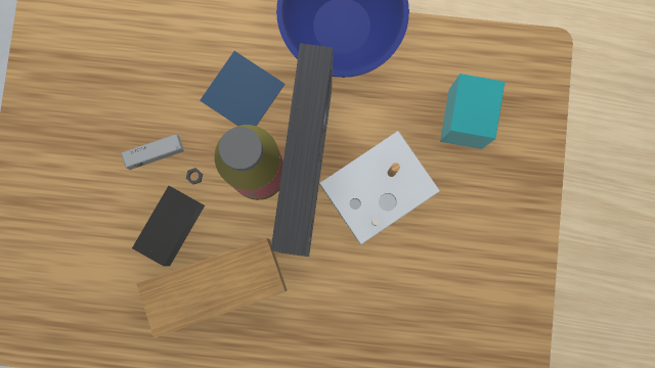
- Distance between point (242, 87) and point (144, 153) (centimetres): 10 centimeters
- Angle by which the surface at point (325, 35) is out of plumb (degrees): 90 degrees
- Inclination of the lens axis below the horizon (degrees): 84 degrees
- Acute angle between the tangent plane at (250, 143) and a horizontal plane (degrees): 0 degrees
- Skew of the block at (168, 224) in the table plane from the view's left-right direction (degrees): 61 degrees
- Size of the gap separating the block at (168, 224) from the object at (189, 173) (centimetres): 1 centimeter
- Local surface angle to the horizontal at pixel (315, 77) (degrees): 0 degrees
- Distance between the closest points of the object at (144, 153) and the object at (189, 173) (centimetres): 2 centimeters
